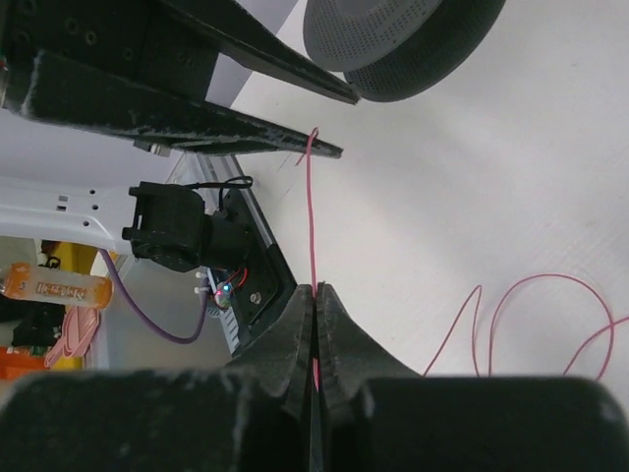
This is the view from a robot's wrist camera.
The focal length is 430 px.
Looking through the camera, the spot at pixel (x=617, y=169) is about 10.4 inches away.
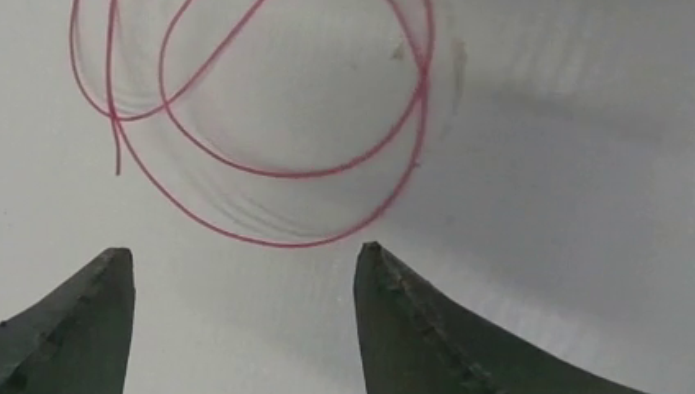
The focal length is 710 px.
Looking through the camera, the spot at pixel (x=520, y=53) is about 7.0 inches away.
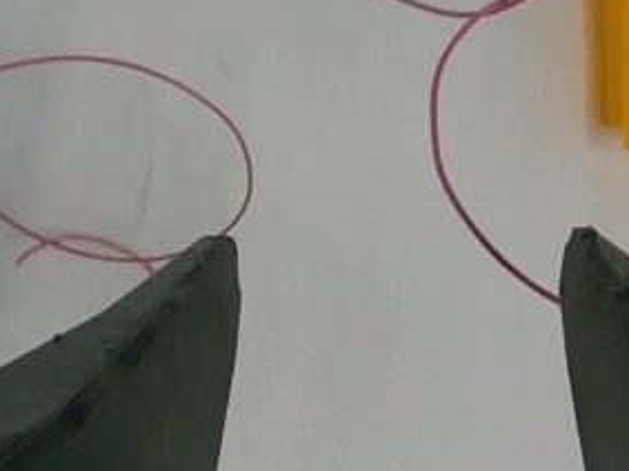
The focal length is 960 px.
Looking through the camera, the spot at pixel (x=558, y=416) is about 19.6 inches away.
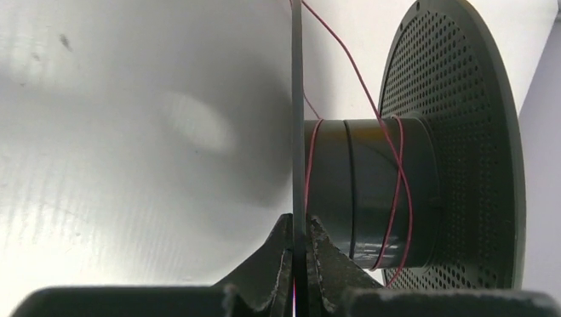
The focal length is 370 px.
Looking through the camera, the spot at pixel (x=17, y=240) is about 7.0 inches away.
